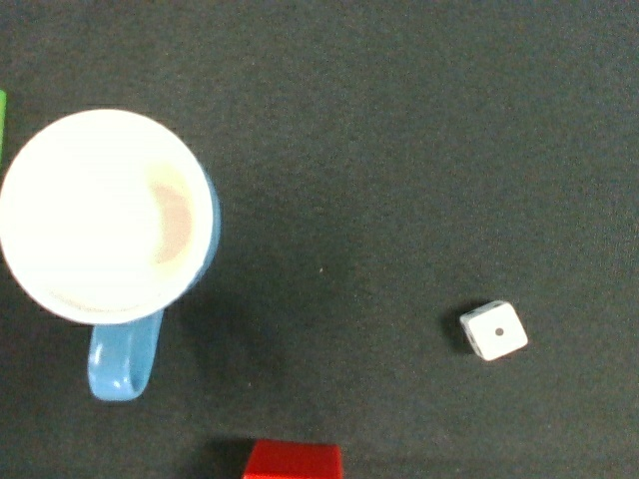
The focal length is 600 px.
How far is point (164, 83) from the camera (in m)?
0.231
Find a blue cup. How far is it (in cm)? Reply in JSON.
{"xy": [101, 221], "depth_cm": 21.4}
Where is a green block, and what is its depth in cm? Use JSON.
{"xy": [3, 131], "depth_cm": 23.2}
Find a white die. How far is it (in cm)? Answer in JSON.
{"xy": [494, 330], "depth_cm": 21.2}
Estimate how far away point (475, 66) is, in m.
0.230
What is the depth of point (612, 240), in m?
0.227
